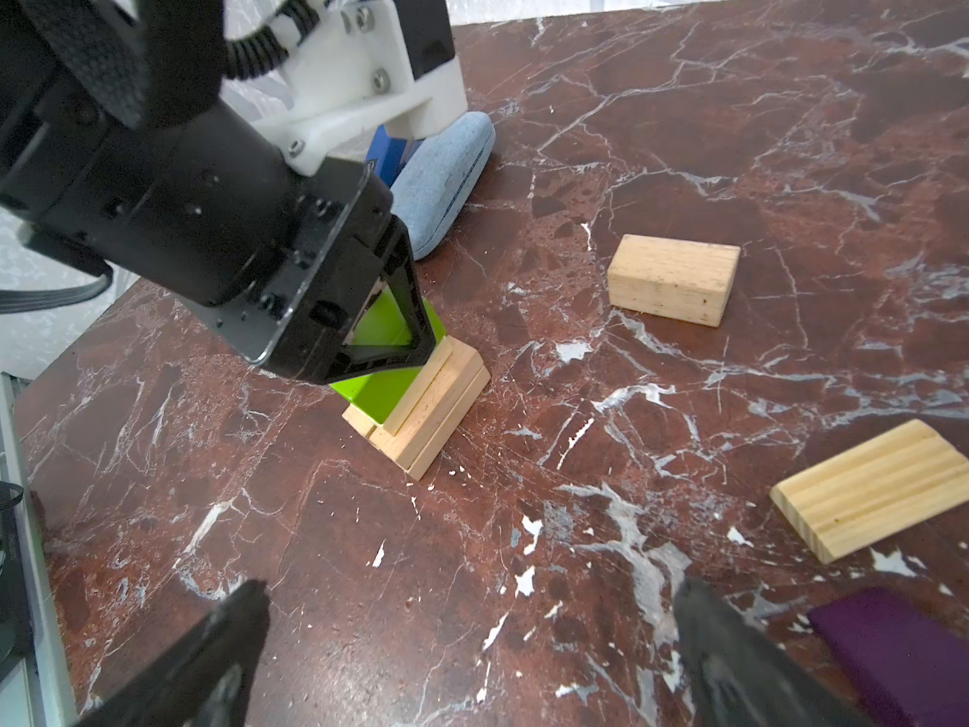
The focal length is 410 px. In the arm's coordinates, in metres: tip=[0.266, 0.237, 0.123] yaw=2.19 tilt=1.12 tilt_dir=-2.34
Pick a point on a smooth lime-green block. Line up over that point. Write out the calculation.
Smooth lime-green block: at (375, 392)
Where the gripper would land: (552, 636)
Error right in the image ≈ -0.064 m
Error up in the image ≈ 0.095 m
Image right, in the arm's axes = (cos(yaw), sin(yaw)) = (cos(2.19), sin(2.19)) = (-0.580, 0.814)
Image up, in the arm's axes = (-sin(yaw), cos(yaw)) = (-0.814, -0.580)
Move = error right * image right + error up * image up = -0.064 * (-0.580, 0.814) + 0.095 * (-0.814, -0.580) = (-0.040, -0.107) m
Goal = tip + move = (0.266, 0.237) + (-0.040, -0.107) = (0.226, 0.130) m
Distance to move = sqrt((-0.040)^2 + (-0.107)^2) = 0.114 m
Lined up before the move (within 0.02 m)? 0.114 >= 0.02, so no
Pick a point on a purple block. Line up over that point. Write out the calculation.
Purple block: at (920, 677)
Where the gripper would land: (552, 636)
Error right in the image ≈ 0.114 m
Error up in the image ≈ -0.015 m
Image right, in the arm's axes = (cos(yaw), sin(yaw)) = (cos(2.19), sin(2.19)) = (-0.580, 0.814)
Image up, in the arm's axes = (-sin(yaw), cos(yaw)) = (-0.814, -0.580)
Move = error right * image right + error up * image up = 0.114 * (-0.580, 0.814) + (-0.015) * (-0.814, -0.580) = (-0.054, 0.101) m
Goal = tip + move = (0.266, 0.237) + (-0.054, 0.101) = (0.212, 0.338) m
Distance to move = sqrt((-0.054)^2 + 0.101^2) = 0.115 m
Lined up before the move (within 0.02 m)? 0.115 >= 0.02, so no
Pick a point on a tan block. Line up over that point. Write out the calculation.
Tan block: at (670, 278)
Where the gripper would land: (552, 636)
Error right in the image ≈ 0.088 m
Error up in the image ≈ 0.146 m
Image right, in the arm's axes = (cos(yaw), sin(yaw)) = (cos(2.19), sin(2.19)) = (-0.580, 0.814)
Image up, in the arm's axes = (-sin(yaw), cos(yaw)) = (-0.814, -0.580)
Move = error right * image right + error up * image up = 0.088 * (-0.580, 0.814) + 0.146 * (-0.814, -0.580) = (-0.170, -0.013) m
Goal = tip + move = (0.266, 0.237) + (-0.170, -0.013) = (0.096, 0.224) m
Distance to move = sqrt((-0.170)^2 + (-0.013)^2) = 0.170 m
Lined up before the move (within 0.02 m)? 0.170 >= 0.02, so no
